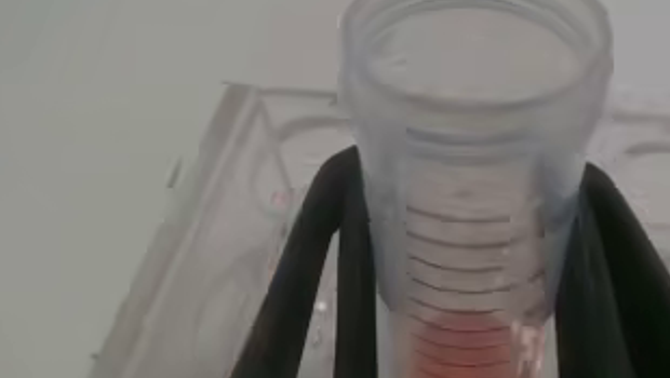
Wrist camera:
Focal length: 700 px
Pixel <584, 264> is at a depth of 0.095 m.
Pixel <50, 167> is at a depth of 0.265 m.
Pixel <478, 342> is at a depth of 0.115 m.
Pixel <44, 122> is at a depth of 0.281 m.
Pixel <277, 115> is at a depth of 0.266 m.
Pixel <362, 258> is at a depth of 0.102 m.
